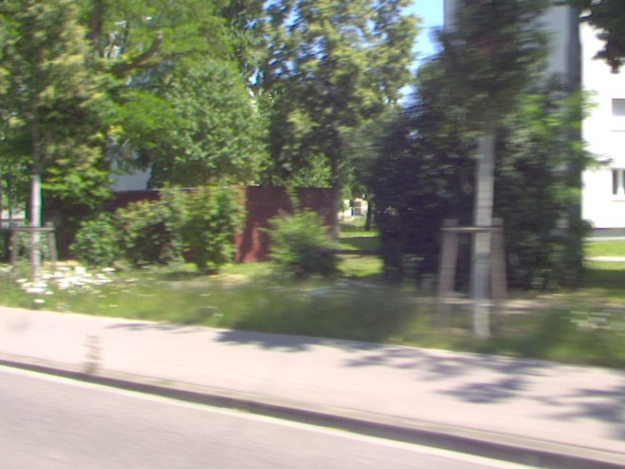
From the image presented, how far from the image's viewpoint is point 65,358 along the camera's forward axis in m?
8.37

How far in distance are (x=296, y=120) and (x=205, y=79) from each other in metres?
12.5

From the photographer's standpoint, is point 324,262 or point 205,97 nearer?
point 324,262

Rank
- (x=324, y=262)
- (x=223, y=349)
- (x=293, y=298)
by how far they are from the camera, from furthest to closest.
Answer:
(x=324, y=262)
(x=293, y=298)
(x=223, y=349)

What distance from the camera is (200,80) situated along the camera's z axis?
37645 millimetres

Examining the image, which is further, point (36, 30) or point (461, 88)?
point (36, 30)

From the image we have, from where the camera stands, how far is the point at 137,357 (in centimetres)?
821

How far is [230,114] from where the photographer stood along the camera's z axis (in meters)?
33.1

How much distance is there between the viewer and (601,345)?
7.14 m

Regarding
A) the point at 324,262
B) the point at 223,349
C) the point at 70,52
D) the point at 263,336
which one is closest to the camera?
the point at 223,349

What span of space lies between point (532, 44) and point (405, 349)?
3458 millimetres

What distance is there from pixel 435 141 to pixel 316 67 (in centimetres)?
1077

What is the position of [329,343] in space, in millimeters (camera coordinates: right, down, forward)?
(212, 1173, 8627)

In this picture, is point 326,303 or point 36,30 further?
point 36,30

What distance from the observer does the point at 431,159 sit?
13.2 m

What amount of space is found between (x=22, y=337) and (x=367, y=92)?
1544cm

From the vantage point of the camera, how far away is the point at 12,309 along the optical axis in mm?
12620

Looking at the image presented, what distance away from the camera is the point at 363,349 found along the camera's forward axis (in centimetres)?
820

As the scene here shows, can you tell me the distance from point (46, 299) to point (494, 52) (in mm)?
8167

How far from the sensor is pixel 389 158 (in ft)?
46.2

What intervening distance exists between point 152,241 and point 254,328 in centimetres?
995

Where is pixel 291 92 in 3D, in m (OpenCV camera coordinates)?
(-0.59, -4.19, 23.37)

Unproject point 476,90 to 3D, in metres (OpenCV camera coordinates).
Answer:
(1.92, -1.62, 8.73)
